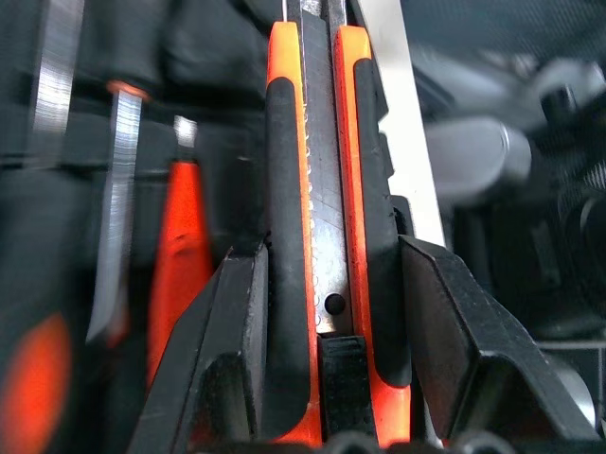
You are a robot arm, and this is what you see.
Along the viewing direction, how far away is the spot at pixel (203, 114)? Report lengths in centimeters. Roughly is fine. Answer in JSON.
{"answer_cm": 14}

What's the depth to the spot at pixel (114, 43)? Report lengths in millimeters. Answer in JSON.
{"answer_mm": 139}

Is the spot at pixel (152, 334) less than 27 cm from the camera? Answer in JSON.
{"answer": true}

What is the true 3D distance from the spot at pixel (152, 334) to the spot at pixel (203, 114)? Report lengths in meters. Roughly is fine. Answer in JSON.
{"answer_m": 0.08}

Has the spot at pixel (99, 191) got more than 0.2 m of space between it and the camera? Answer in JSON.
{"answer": false}

